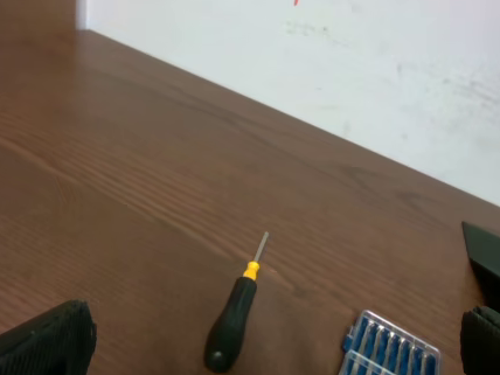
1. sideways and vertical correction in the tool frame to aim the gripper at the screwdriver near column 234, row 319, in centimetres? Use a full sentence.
To center the screwdriver near column 234, row 319 on the tool axis, the gripper moves 3.2 cm to the left and 12.7 cm down.
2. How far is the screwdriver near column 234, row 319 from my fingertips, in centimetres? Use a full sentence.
The screwdriver near column 234, row 319 sits 18.4 cm from the gripper's fingertips.
